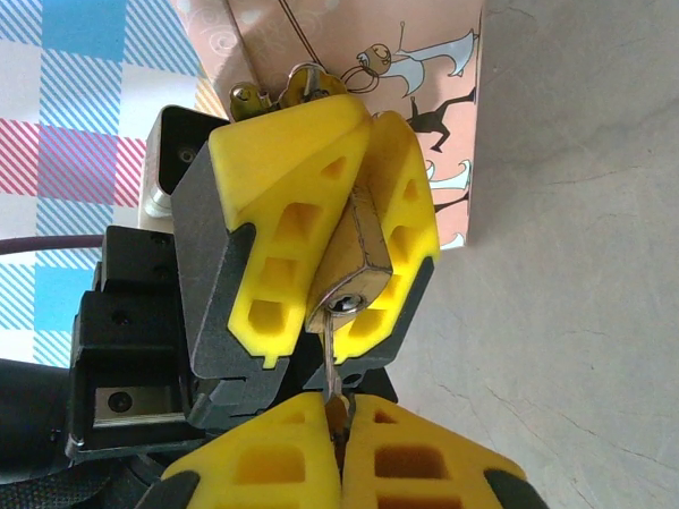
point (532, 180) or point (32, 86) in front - point (532, 180)
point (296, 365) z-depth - 13 centimeters
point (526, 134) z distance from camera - 20 centimeters
